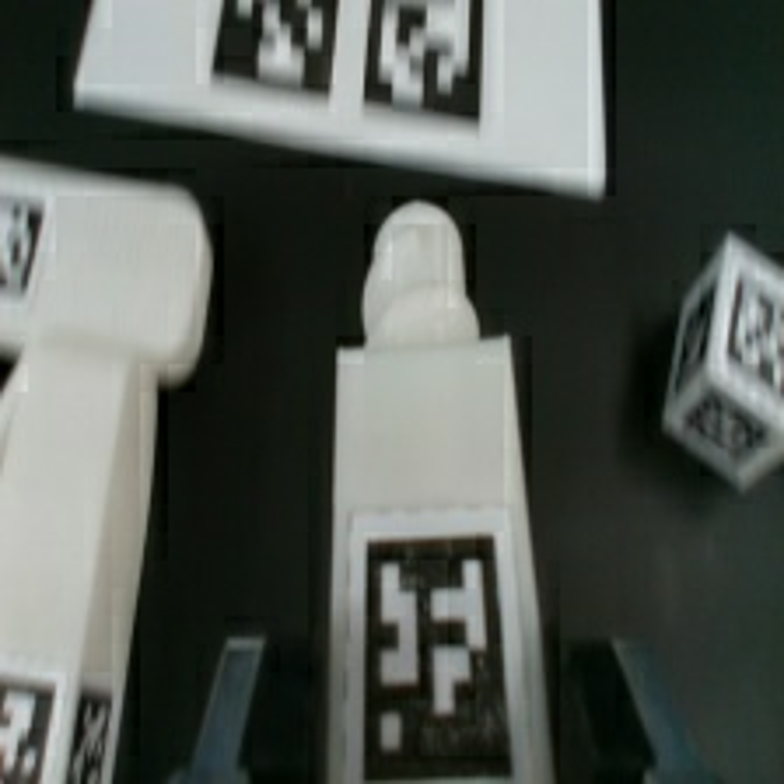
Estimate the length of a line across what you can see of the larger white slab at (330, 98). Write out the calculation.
Actual size ≈ 20.6 cm
Edge pixels: (78, 98), (600, 98)
Apparent size = 600 - 78 = 522 px
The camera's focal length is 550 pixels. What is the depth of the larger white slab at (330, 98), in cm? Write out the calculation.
Depth = focal length × actual size / apparent size = 550 × 20.6 / 522 = 21.7 cm
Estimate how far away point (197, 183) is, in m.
0.209
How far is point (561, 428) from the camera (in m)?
0.196
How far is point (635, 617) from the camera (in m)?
0.184
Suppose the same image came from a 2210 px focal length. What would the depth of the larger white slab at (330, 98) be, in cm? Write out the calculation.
Depth = focal length × actual size / apparent size = 2210 × 20.6 / 522 = 87.2 cm
